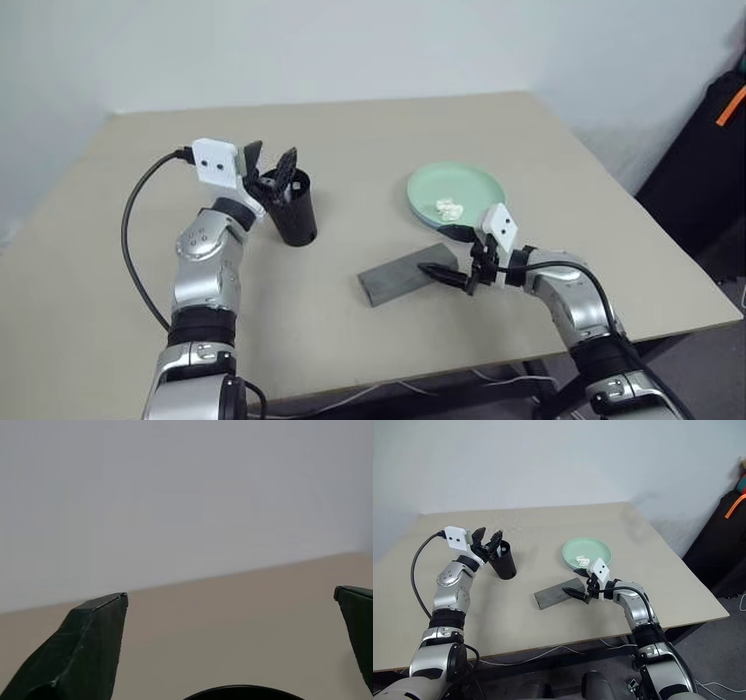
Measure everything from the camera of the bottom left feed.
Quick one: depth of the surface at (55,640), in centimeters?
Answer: About 6.7 cm from the camera.
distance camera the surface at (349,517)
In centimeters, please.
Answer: About 76.6 cm.
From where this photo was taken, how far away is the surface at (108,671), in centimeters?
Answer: That's 8.2 cm.
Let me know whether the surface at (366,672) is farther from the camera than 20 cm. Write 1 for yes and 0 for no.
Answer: 0
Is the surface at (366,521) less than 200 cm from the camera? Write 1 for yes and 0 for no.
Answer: 1
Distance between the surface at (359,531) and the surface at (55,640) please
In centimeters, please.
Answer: I'd say 87.6 cm.
